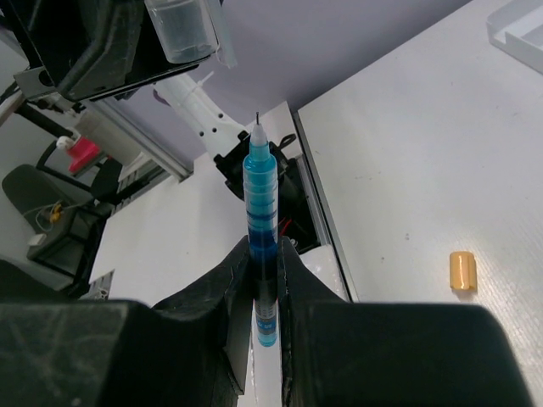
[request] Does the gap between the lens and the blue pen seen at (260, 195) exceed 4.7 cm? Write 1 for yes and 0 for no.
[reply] 1
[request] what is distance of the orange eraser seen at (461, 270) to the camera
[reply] 33.8 cm
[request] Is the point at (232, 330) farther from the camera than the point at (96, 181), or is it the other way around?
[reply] The point at (96, 181)
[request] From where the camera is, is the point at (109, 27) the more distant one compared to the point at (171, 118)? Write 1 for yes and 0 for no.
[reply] 0
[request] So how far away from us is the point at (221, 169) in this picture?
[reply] 44.4 cm
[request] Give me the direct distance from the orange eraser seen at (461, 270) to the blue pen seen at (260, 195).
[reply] 31.8 cm
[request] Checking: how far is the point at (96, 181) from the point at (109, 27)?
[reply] 179.1 cm
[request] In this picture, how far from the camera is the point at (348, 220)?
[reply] 47.3 cm
